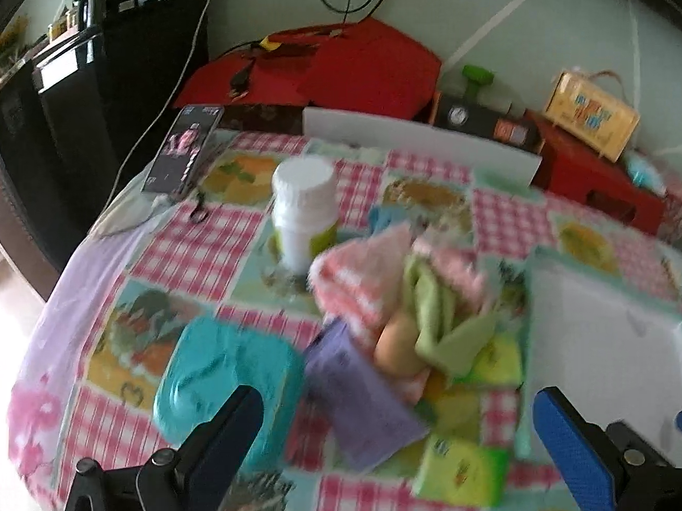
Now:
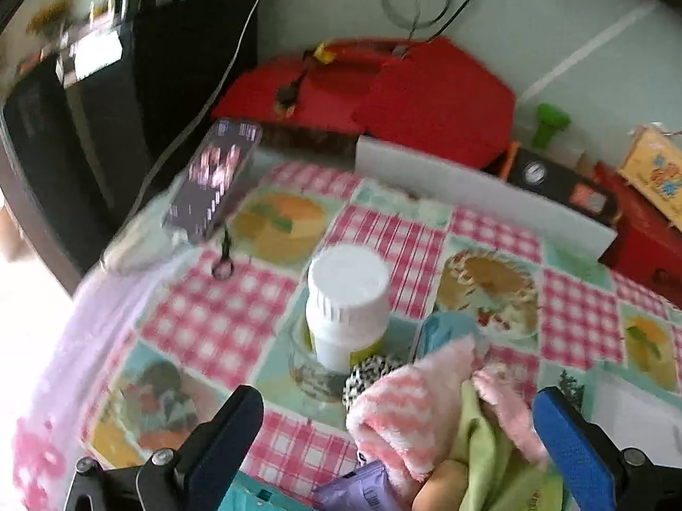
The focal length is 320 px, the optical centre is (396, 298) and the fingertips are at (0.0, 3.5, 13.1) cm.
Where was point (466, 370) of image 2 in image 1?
[406, 244]
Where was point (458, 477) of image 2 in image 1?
[410, 322]
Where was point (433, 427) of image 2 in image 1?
[380, 273]
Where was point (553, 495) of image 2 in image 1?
[510, 352]
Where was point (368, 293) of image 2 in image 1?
[320, 179]
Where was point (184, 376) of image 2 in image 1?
[171, 297]
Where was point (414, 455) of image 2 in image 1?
[366, 290]
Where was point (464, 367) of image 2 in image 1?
[405, 242]
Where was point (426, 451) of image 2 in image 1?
[376, 288]
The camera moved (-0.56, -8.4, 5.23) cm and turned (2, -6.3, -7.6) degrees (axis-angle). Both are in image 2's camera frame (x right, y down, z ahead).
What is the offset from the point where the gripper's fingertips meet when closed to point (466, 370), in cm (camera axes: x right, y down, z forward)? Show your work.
In image 1: (406, 244)
Lens distortion: small
Corrected for the turn = (406, 244) rotated by (-2, 6.3, 7.6) degrees = (448, 259)
Parallax in y = 259 - 370 = -111 px
Pixels from centre = 259 - 298 = -39 px
Depth = (focal length × move down - pixels from centre × move ahead) / parallax = (320 × (-8.4) - (-39) × 5.23) / (-111) = (-2688 - (-203.97)) / (-111) = -2484.03 / (-111) = 22.4 cm
Right of the camera ≈ 5.1 cm
Down from the camera ≈ 5.2 cm
Offset = (right, down, depth) - fingertips = (5.1, 5.2, 22.4) - (0.0, 3.5, 13.1) = (5.1, 1.7, 9.3) cm
Would the fingertips close on that exact spot? no
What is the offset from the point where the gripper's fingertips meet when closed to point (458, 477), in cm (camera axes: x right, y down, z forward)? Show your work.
In image 1: (410, 322)
Lens distortion: too large to triangulate
Depth ≈ 17.4 cm
Right of the camera ≈ 3.8 cm
Down from the camera ≈ 11.1 cm
Offset = (right, down, depth) - fingertips = (3.8, 11.1, 17.4) - (0.0, 3.5, 13.1) = (3.8, 7.6, 4.3) cm
Would the fingertips close on that exact spot? no
